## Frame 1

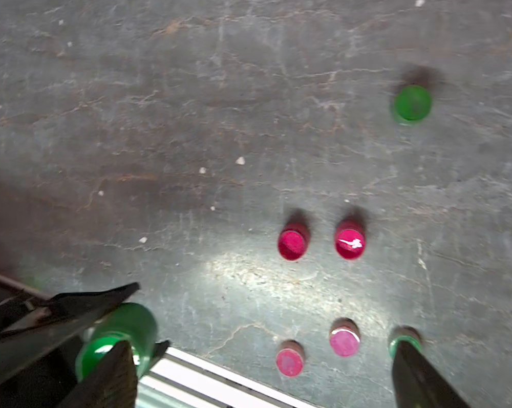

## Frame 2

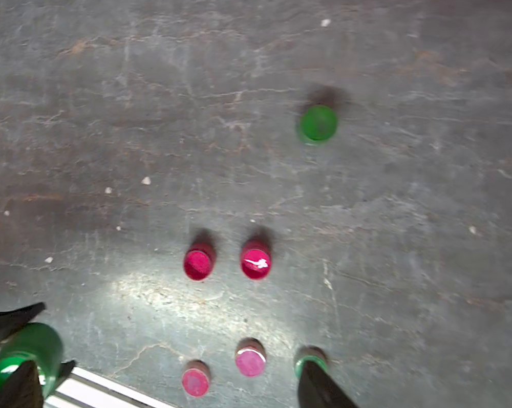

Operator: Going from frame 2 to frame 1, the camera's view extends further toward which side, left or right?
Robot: Left.
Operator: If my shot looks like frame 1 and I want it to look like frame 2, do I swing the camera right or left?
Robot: Right.
